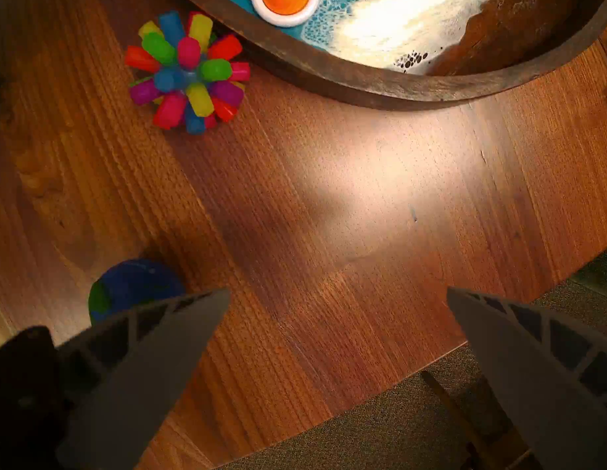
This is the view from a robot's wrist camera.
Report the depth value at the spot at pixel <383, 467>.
1.229 meters
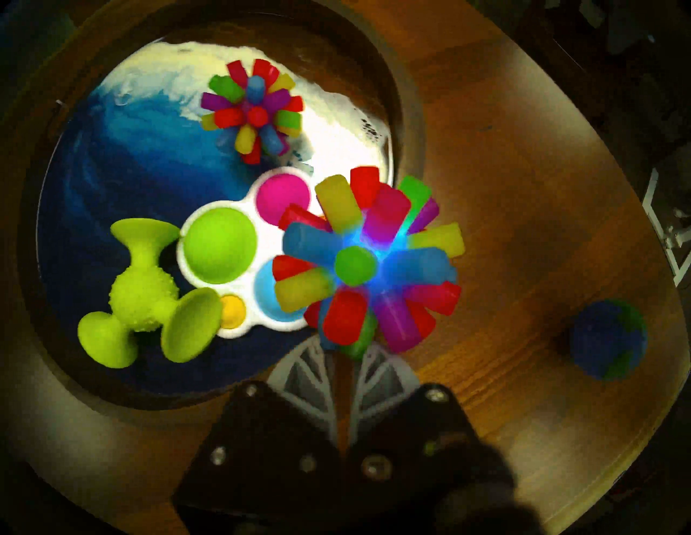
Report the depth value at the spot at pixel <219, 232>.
0.185 meters
